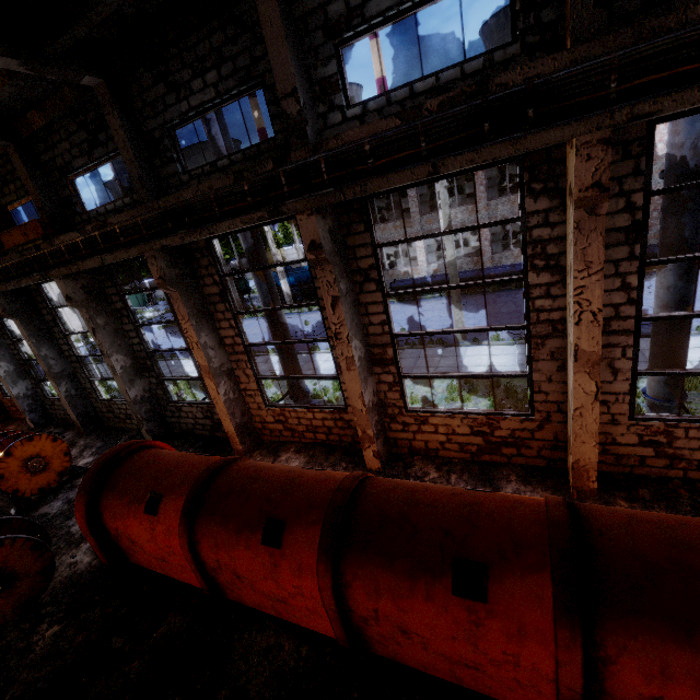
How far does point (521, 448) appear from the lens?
26.1 feet

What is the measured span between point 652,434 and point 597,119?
5.74 m

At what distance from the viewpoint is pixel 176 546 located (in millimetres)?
6617

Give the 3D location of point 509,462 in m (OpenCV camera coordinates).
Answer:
(3.74, 2.64, 8.23)

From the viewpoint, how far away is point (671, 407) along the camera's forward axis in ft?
23.9

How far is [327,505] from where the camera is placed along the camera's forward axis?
5453mm

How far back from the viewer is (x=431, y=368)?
14.8 meters

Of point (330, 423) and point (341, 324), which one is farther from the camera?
point (330, 423)

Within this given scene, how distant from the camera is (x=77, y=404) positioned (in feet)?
48.2

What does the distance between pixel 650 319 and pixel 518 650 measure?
5.47m

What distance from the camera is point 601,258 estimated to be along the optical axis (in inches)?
206

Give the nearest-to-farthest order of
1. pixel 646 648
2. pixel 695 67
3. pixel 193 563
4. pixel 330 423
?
1. pixel 646 648
2. pixel 695 67
3. pixel 193 563
4. pixel 330 423

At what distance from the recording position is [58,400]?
16.5 meters

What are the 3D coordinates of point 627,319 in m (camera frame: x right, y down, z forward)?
(4.84, -0.53, 6.11)

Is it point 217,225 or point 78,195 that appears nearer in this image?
point 217,225

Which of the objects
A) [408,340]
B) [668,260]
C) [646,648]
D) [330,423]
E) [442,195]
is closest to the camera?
[646,648]

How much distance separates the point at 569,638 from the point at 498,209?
2416 cm

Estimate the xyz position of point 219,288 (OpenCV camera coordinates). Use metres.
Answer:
(-3.57, -1.69, 9.55)

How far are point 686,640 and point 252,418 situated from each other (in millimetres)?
10223

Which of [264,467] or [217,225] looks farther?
[217,225]

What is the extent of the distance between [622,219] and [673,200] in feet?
4.59

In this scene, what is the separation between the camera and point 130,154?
324 inches

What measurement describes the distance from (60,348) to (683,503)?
1976 centimetres
